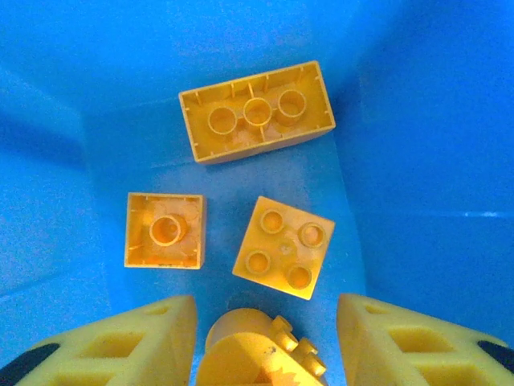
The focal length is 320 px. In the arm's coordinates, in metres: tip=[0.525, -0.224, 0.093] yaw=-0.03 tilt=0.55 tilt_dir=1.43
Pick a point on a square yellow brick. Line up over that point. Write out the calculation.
Square yellow brick: at (286, 240)
Going straight down, the gripper lands at: (260, 293)
Offset right in the image ≈ 0.010 m
Offset up in the image ≈ 0.020 m
Image right, in the arm's axes = (cos(yaw), sin(yaw)) = (cos(-0.03), sin(-0.03)) = (1.000, -0.030)
Image up, in the arm's axes = (-sin(yaw), cos(yaw)) = (0.030, 1.000)
Move = offset right × image right + offset up × image up = 0.010 × (1.000, -0.030) + 0.020 × (0.030, 1.000) = (0.011, 0.020) m
Goal = tip + move = (0.525, -0.224) + (0.011, 0.020) = (0.536, -0.204) m
Length of the move = √(0.011² + 0.020²) = 0.023 m
Lined up to begin with (within 0.02 m)? 0.023 ≥ 0.02, so no
